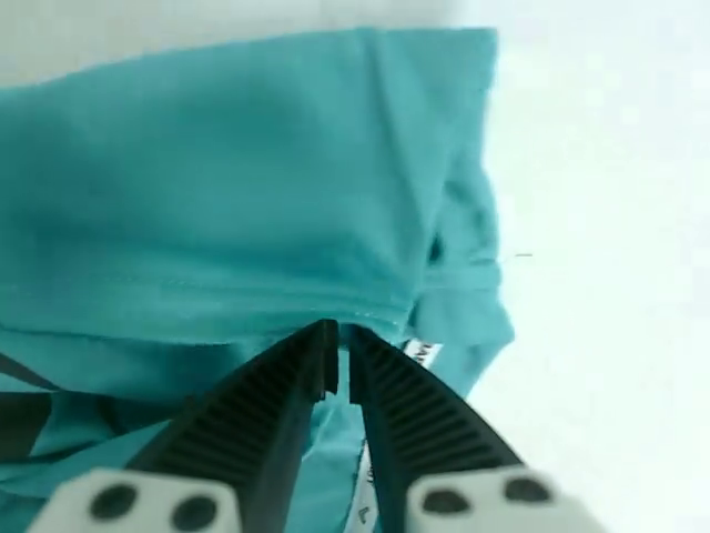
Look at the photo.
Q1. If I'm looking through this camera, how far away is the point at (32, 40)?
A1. 12 centimeters

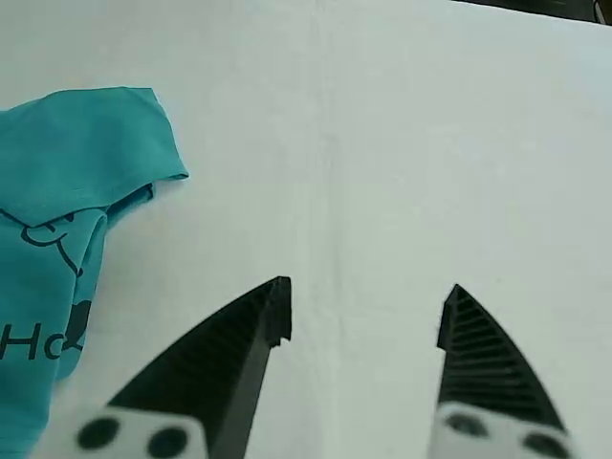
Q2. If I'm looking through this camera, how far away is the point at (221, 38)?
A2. 34 centimeters

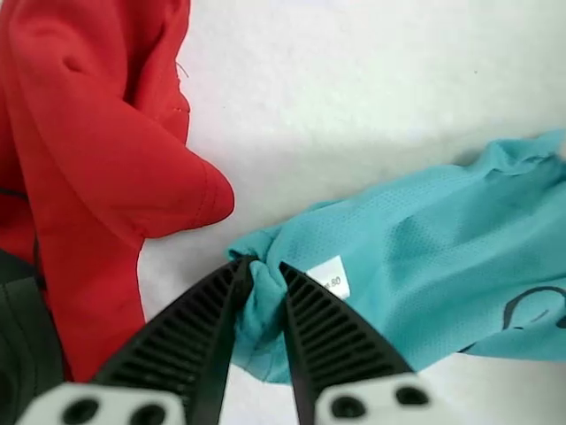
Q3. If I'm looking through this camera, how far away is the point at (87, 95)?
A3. 12 centimeters

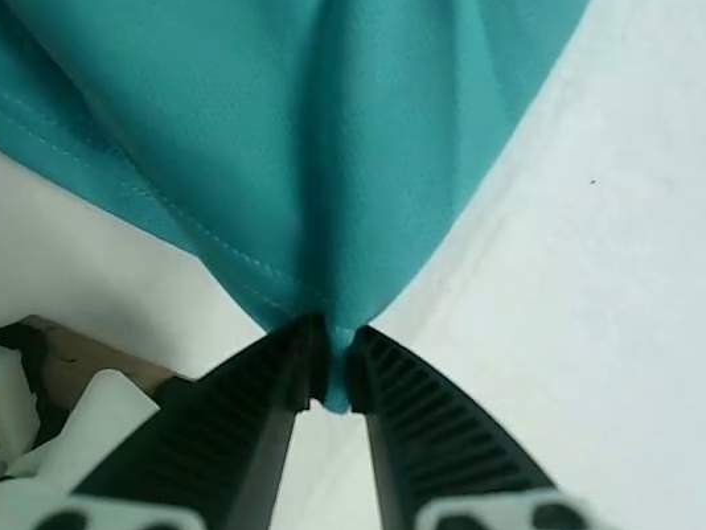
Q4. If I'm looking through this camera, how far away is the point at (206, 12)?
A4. 14 centimeters

